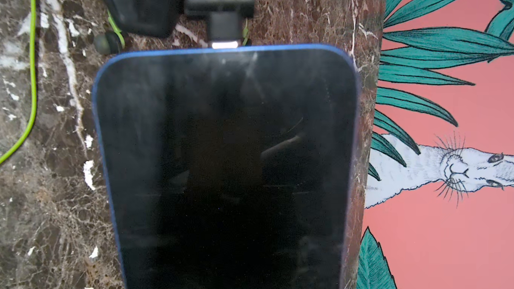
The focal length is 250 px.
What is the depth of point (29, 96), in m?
0.168
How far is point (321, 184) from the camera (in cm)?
7.4
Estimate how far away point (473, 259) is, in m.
0.386
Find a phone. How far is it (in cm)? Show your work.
Position in the image: (226, 129)
Edges: (112, 217), (345, 217)
Apparent size = 345 - 112 = 233 px
Real size ≈ 6.9 cm
Distance = focal length × real size / apparent size = 250 × 6.9 / 233 = 7.4 cm
